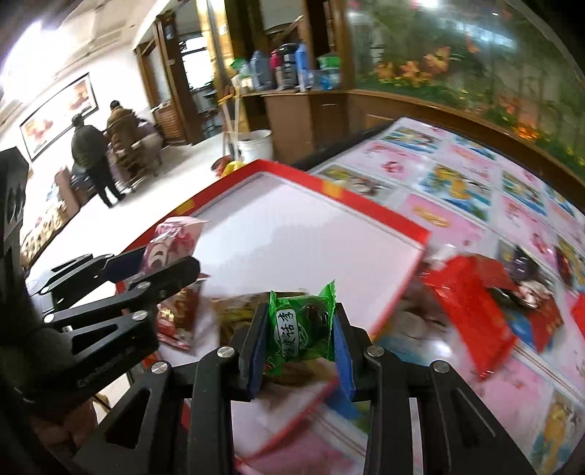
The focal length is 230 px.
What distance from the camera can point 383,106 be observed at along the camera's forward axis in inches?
41.61

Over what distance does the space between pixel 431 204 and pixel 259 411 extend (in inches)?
12.15

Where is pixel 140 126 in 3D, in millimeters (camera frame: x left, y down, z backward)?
(2180, -1727, -2167)

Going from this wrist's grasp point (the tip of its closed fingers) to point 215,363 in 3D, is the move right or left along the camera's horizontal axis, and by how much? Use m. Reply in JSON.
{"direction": "left", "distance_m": 0.031}

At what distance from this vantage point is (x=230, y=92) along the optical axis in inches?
62.36

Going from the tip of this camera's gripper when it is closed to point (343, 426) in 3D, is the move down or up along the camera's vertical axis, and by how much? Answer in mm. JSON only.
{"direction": "down", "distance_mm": 86}

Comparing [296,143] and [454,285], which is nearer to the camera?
[454,285]

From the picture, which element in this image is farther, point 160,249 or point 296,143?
point 296,143

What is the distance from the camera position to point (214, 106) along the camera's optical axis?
3.230m

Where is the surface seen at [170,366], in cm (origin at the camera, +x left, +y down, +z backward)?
(4.8, 4.2, -6.6)

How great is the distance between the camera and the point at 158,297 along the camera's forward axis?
108 millimetres

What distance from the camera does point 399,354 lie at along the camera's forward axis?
15.2 centimetres

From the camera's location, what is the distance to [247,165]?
0.308 metres

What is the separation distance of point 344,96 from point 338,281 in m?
1.422

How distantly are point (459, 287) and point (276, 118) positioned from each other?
1706 mm

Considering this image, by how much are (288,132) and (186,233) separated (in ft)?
5.307

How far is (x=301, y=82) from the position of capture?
117.1cm

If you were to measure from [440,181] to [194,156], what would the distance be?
311.4cm

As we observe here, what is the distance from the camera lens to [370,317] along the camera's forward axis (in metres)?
0.172

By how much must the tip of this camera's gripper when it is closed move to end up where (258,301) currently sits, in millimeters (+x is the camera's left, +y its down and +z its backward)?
(29, -1, -24)

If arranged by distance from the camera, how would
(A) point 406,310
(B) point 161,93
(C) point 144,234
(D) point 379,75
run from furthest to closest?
(B) point 161,93, (D) point 379,75, (C) point 144,234, (A) point 406,310

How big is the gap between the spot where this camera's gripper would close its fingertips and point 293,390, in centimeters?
6.3

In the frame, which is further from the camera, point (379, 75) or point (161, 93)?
point (161, 93)

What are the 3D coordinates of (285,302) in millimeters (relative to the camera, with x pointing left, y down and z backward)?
(7, 26, -111)

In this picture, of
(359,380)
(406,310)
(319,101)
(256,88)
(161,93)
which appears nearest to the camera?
(359,380)

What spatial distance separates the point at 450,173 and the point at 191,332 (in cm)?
45.1

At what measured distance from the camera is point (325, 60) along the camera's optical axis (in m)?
0.994
